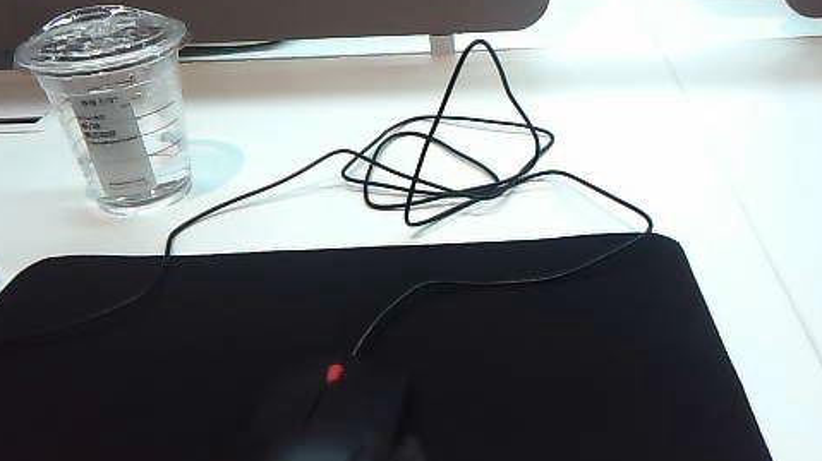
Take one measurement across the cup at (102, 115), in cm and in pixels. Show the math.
True size ≈ 13.0 cm
Edges: (100, 5), (105, 209)
Apparent size = √((105 - 100)² + (209 - 5)²) = 204 px
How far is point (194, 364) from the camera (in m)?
0.354
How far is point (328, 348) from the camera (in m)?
0.359
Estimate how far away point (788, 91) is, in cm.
60.5
